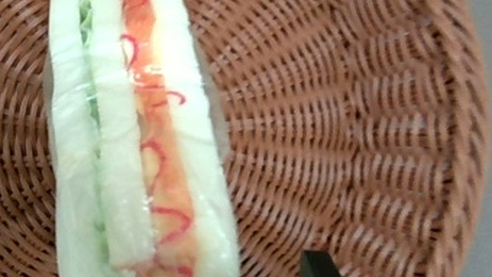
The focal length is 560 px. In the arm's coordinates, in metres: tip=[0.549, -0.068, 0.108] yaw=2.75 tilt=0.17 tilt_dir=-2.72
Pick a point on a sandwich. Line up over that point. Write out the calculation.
Sandwich: at (135, 160)
Spot straight below the gripper: (138, 260)
Offset right in the picture ~ 0.000 m
Offset up in the picture ~ 0.028 m
Picture right, in the arm's axes = (cos(yaw), sin(yaw)) = (cos(2.75), sin(2.75)) = (-0.924, 0.382)
Picture up, in the arm's axes = (-sin(yaw), cos(yaw)) = (-0.382, -0.924)
Move = offset right * picture right + offset up * picture up = 0.000 * (-0.924, 0.382) + 0.028 * (-0.382, -0.924) = (-0.011, -0.026) m
Goal = tip + move = (0.549, -0.068) + (-0.011, -0.026) = (0.538, -0.094) m
Distance to move = sqrt((-0.011)**2 + (-0.026)**2) = 0.028 m
Lined up already (within 0.02 m)? 0.028 >= 0.02, so no
